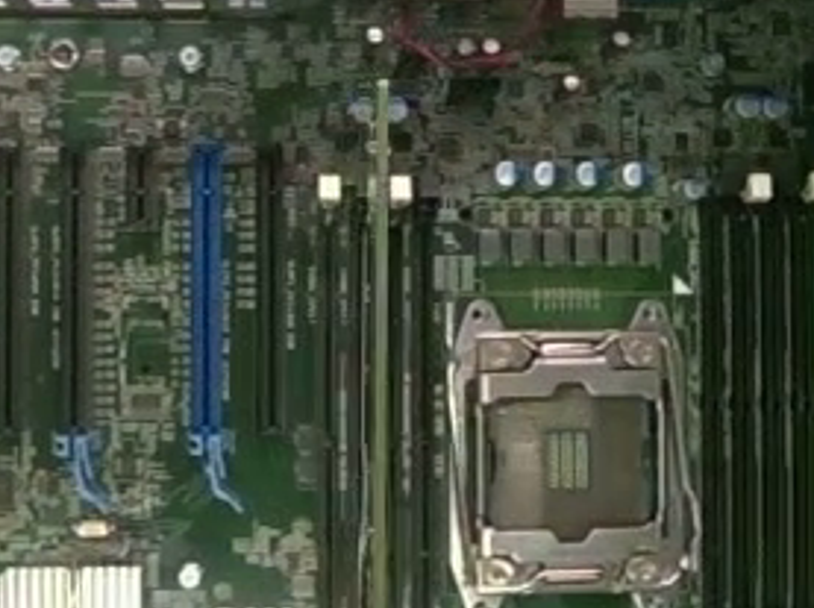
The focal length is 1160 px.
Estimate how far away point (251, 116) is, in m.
0.373
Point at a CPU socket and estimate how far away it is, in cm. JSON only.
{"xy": [574, 497], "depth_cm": 37.0}
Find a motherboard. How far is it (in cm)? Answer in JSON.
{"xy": [286, 342], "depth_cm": 37.0}
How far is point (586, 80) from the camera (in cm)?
37.6
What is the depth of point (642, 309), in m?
0.375
